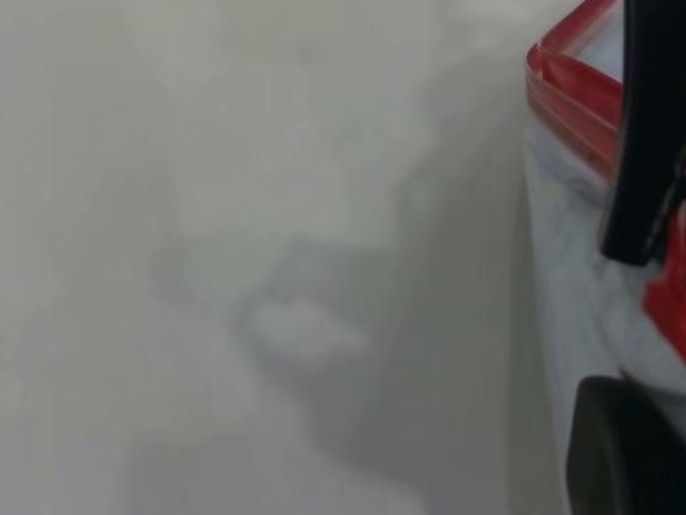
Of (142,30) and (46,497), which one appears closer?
(46,497)

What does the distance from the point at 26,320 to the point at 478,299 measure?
0.150 m

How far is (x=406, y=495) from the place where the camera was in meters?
0.220

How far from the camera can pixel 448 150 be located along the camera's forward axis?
290 mm

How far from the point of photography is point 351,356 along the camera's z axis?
0.246 meters

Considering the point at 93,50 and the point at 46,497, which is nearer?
the point at 46,497

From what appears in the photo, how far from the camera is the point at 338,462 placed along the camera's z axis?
8.87 inches

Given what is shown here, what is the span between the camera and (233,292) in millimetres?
258

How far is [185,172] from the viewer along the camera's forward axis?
283mm

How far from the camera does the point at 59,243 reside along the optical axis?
268mm

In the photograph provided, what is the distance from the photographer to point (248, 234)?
27.0 cm

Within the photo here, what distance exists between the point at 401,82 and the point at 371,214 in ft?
0.213

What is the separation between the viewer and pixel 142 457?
0.226m

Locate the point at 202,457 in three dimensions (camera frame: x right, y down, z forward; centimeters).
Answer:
(-4.2, 6.0, 22.6)

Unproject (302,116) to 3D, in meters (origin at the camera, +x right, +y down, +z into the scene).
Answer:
(-0.016, -0.055, 0.296)

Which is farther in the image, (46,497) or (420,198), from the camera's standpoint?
(420,198)

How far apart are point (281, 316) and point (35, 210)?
9.9cm

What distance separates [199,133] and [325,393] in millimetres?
116

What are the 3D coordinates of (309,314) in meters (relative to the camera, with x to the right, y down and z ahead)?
(-0.011, 0.019, 0.254)

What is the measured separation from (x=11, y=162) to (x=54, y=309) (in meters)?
0.067

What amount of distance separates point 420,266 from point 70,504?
13.2 centimetres
